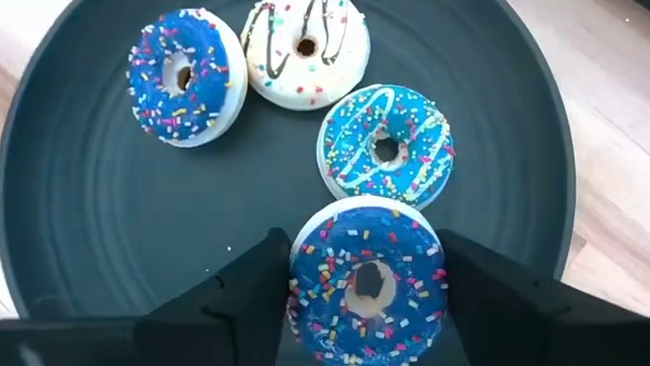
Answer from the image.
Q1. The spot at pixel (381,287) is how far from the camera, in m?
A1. It's roughly 0.096 m from the lens.

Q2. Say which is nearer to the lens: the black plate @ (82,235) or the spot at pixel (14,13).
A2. The black plate @ (82,235), it seems.

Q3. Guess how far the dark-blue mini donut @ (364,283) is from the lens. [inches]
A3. Estimated at 3.9 in.

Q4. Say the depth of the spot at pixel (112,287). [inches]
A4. 5.1 in, roughly.

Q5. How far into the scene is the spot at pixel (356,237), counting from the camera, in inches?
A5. Close to 3.5 in.

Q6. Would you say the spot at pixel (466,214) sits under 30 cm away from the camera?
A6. Yep

